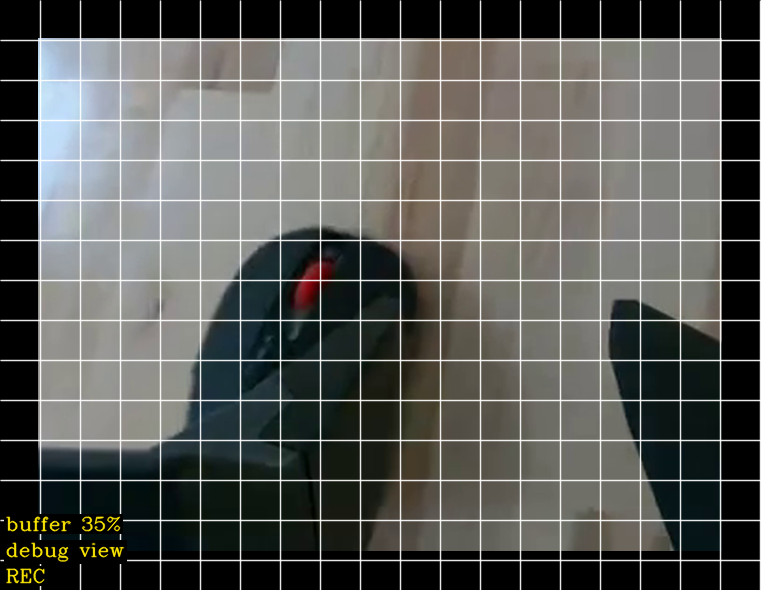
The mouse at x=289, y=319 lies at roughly 171mm from the camera.
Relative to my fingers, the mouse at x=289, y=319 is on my left.
